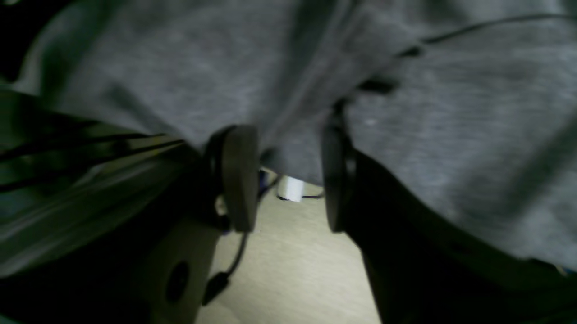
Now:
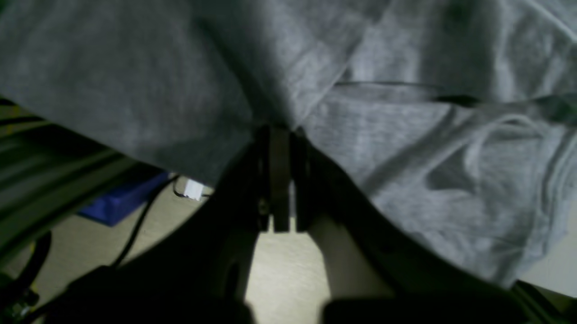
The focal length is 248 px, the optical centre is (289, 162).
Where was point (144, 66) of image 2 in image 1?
[211, 76]
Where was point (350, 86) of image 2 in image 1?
[471, 34]
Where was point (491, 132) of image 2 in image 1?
out of view
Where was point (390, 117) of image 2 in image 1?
[555, 66]
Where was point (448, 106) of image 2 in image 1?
out of view
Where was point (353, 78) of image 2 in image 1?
[476, 21]
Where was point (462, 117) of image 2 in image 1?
out of view
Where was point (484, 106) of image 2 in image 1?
out of view
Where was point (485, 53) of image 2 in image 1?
out of view
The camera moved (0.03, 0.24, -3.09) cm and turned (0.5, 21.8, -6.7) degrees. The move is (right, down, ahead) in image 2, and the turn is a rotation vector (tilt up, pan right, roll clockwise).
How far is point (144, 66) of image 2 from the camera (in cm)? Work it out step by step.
Same point in image 1: (211, 76)
Lens distortion: small
Corrected for the turn = (211, 76) rotated by (-0.5, -21.8, 6.7) degrees = (101, 43)
Shift in x = 101 − 144 = -43 px
Pixels from centre = 101 − 289 = -188 px
Depth = (focal length × move right − pixels from centre × move ahead) ÷ shift = (248 × 0.03 − (-188) × (-3.09)) ÷ (-43) = (7.44 − 580.92) ÷ (-43) = -573.48 ÷ (-43) = 13.3 cm
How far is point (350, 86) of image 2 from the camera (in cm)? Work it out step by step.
Same point in image 1: (471, 34)
Lens distortion: small
Corrected for the turn = (471, 34) rotated by (-0.5, -21.8, 6.7) degrees = (363, 72)
Shift in y = 72 − 86 = -14 px
Pixels from centre = 72 − 162 = -90 px
Depth = (focal length × move down − pixels from centre × move ahead) ÷ shift = (248 × 0.24 − (-90) × (-3.09)) ÷ (-14) = (59.52 − 278.1) ÷ (-14) = -218.58 ÷ (-14) = 15.6 cm
